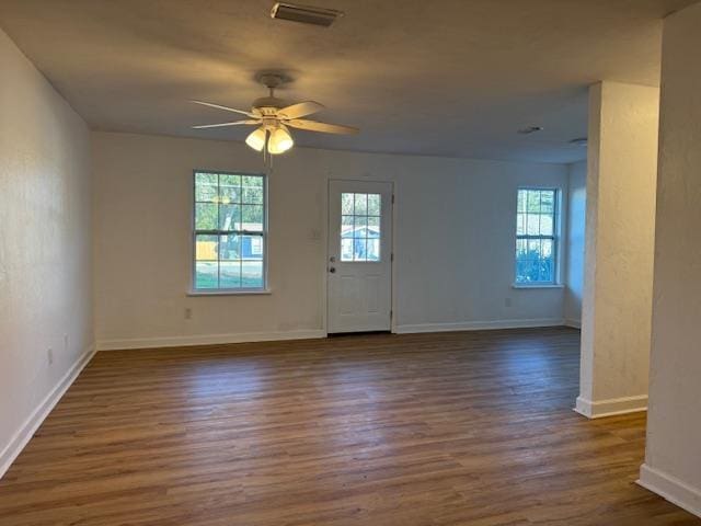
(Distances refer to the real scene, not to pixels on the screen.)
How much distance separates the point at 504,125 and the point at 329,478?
145 inches

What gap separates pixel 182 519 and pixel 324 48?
2.55 meters

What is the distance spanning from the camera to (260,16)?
248 cm

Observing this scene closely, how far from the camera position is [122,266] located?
551 centimetres

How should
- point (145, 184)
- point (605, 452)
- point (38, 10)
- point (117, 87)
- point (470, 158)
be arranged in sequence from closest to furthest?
point (38, 10) → point (605, 452) → point (117, 87) → point (145, 184) → point (470, 158)

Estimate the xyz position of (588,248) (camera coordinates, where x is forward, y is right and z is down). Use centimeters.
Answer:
(350, 167, -10)

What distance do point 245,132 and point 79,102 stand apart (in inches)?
61.9

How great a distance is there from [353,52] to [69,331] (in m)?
3.29

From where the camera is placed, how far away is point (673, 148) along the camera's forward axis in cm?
242

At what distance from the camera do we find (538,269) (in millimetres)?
7312

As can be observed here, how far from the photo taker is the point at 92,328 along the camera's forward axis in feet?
17.4

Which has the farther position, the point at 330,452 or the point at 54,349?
the point at 54,349

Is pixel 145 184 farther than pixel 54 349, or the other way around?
pixel 145 184

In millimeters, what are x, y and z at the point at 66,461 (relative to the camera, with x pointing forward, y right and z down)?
(2746, -1568, 1096)

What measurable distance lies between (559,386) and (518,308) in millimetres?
2977

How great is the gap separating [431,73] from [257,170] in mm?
3047

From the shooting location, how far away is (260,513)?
226 cm

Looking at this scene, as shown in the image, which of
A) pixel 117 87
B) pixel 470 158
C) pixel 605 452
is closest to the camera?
pixel 605 452

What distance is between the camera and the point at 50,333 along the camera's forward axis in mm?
3639

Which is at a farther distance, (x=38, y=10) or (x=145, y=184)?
(x=145, y=184)

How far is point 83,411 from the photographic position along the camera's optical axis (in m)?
3.55

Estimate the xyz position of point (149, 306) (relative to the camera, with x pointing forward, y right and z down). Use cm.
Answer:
(560, -226, 49)

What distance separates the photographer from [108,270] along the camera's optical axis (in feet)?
18.0
